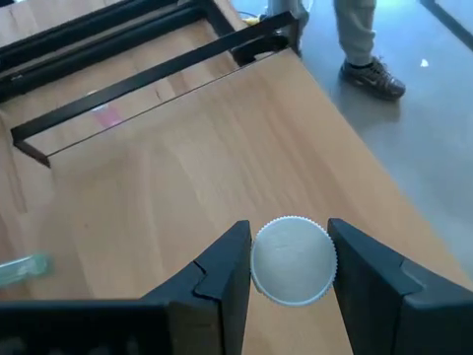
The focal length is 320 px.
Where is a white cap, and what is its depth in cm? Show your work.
Location: (294, 255)
Edge pixels: (293, 216), (293, 306)
Span in pixels = 306 - 216 = 90 px
Physical span ≈ 2.6 cm
Distance = focal length × physical span / span in pixels = 320 × 2.6 / 90 = 9.2 cm
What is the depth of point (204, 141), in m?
0.22
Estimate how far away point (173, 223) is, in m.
0.20
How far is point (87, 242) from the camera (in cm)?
19.5
